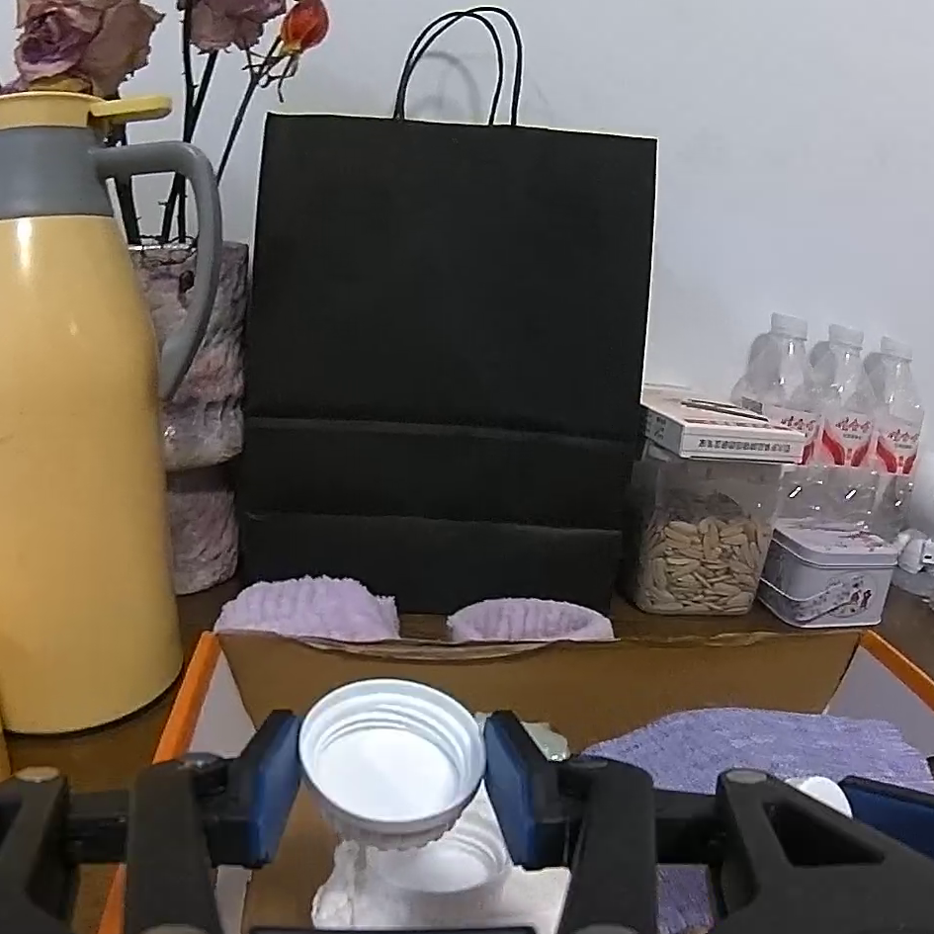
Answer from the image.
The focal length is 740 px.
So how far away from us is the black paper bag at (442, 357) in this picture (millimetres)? 451
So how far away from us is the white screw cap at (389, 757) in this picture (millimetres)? 143
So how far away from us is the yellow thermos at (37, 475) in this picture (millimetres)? 300
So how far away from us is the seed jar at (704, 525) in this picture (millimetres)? 480
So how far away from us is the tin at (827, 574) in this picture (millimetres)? 478
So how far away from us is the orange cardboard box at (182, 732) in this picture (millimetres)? 239
